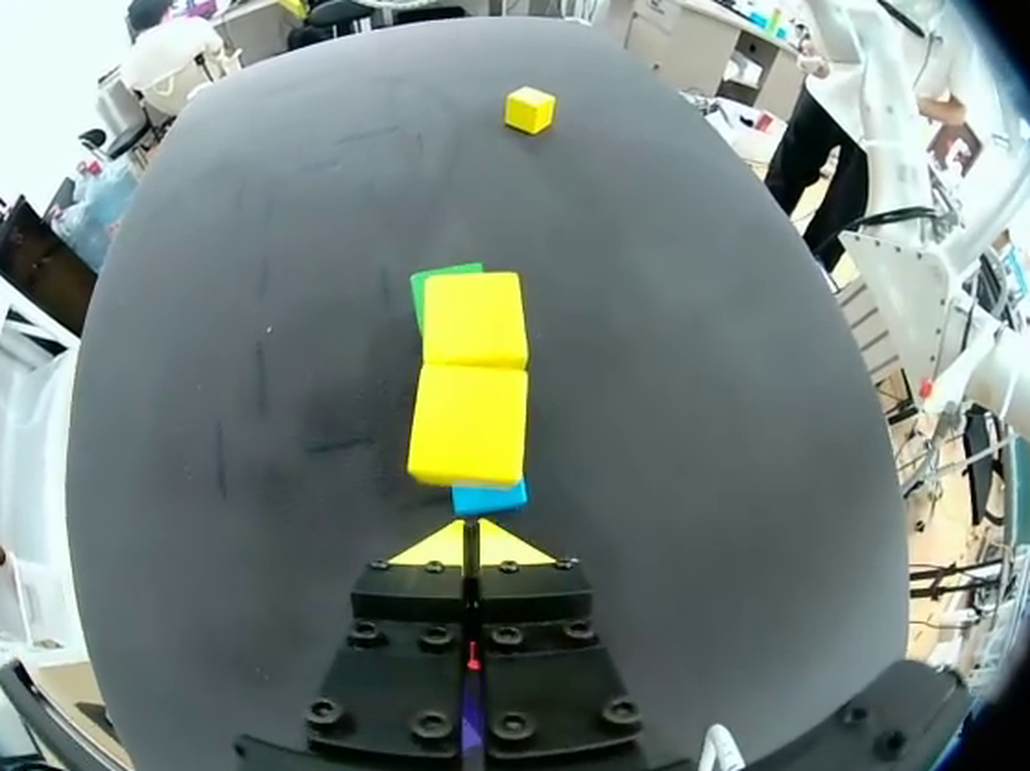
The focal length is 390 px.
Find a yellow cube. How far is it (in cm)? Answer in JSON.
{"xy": [471, 410], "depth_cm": 10.6}
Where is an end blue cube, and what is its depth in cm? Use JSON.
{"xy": [471, 502], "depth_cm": 15.3}
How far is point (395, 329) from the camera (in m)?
0.217
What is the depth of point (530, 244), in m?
0.240
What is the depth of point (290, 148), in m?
0.292
